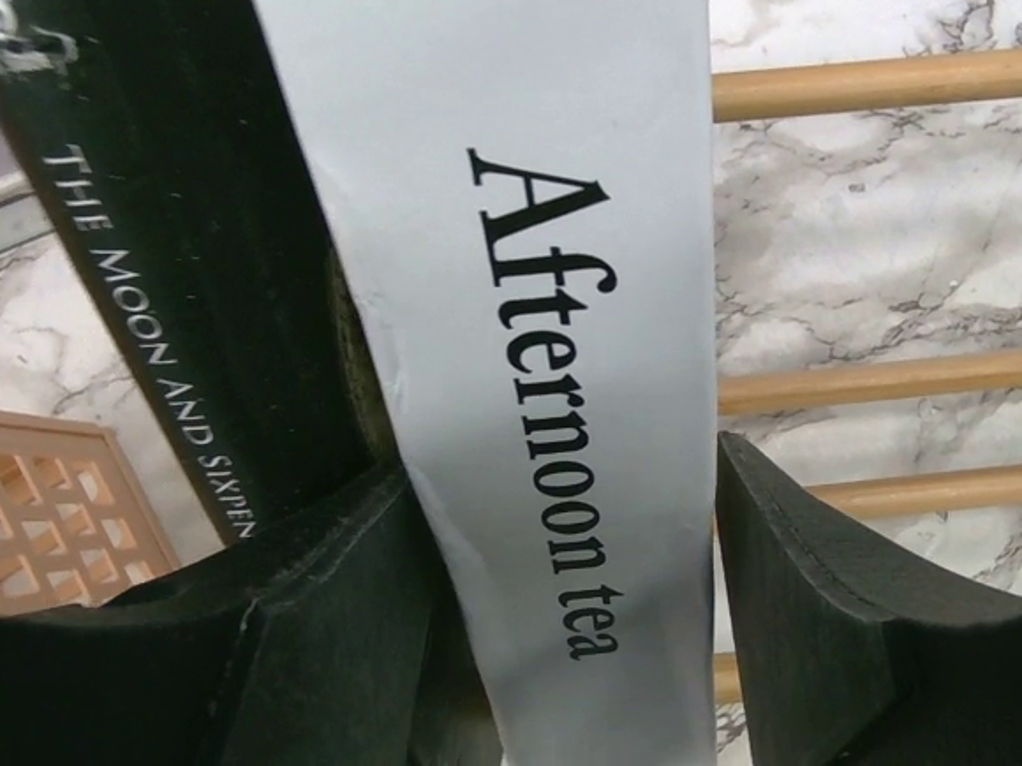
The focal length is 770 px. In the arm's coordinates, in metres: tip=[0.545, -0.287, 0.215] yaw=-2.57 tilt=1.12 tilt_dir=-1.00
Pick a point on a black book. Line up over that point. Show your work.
Black book: pixel (97, 18)
Going straight down, the gripper lands at: (579, 448)
Offset right in the image: about -0.043 m
Offset up in the image: about 0.031 m
Image right, in the arm's axes = (cos(yaw), sin(yaw)) = (cos(-2.57), sin(-2.57)) = (-0.841, -0.541)
Image up, in the arm's axes = (-sin(yaw), cos(yaw)) = (0.541, -0.841)
Move = offset right * image right + offset up * image up = -0.043 * (-0.841, -0.541) + 0.031 * (0.541, -0.841) = (0.053, -0.003) m
Target = tip + move = (0.545, -0.287) + (0.053, -0.003) = (0.598, -0.290) m
Length of the move = sqrt(0.053^2 + (-0.003)^2) = 0.053 m
Already lined up (within 0.02 m)? 0.053 >= 0.02, so no
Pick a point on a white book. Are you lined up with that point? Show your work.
White book: pixel (492, 44)
Going straight down, the gripper lands at: (579, 448)
Offset right in the image: about -0.005 m
Offset up in the image: about 0.028 m
Image right, in the arm's axes = (cos(yaw), sin(yaw)) = (cos(-2.57), sin(-2.57)) = (-0.841, -0.541)
Image up, in the arm's axes = (-sin(yaw), cos(yaw)) = (0.541, -0.841)
Move = offset right * image right + offset up * image up = -0.005 * (-0.841, -0.541) + 0.028 * (0.541, -0.841) = (0.019, -0.021) m
Target = tip + move = (0.545, -0.287) + (0.019, -0.021) = (0.564, -0.308) m
Length of the move = sqrt(0.019^2 + (-0.021)^2) = 0.028 m
Lined up (within 0.02 m)? 0.028 >= 0.02, so no
